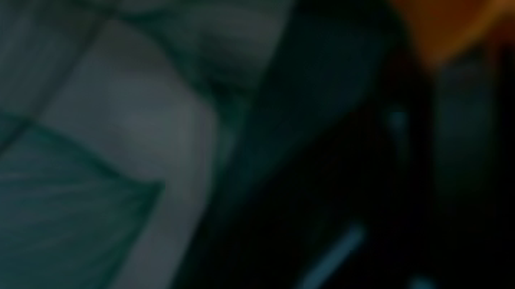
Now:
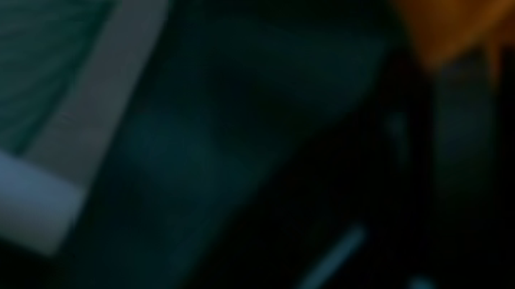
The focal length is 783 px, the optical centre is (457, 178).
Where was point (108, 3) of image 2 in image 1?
[158, 185]
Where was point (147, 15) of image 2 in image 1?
[194, 194]
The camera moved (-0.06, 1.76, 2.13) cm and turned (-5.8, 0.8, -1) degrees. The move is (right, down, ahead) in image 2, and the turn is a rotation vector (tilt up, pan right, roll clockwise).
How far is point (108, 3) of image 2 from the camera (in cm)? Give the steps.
Same point in image 1: (158, 185)
Lens distortion: small
With the camera's turn undone = (158, 185) rotated by (5.8, -0.8, 1) degrees = (145, 100)
Parallax in y = 100 − 3 = 97 px
Pixels from centre = 100 − 178 = -78 px
Depth = (focal length × move down − pixels from centre × move ahead) ÷ parallax = (783 × 1.76 − (-78) × 2.13) ÷ 97 = (1378.08 − (-166.14)) ÷ 97 = 1544.22 ÷ 97 = 15.9 cm
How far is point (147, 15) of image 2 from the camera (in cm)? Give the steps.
Same point in image 1: (194, 194)
Lens distortion: small
With the camera's turn undone = (194, 194) rotated by (5.8, -0.8, 1) degrees = (181, 110)
Parallax in y = 110 − 15 = 95 px
Pixels from centre = 110 − 178 = -68 px
Depth = (focal length × move down − pixels from centre × move ahead) ÷ parallax = (783 × 1.76 − (-68) × 2.13) ÷ 95 = (1378.08 − (-144.84)) ÷ 95 = 1522.92 ÷ 95 = 16.0 cm
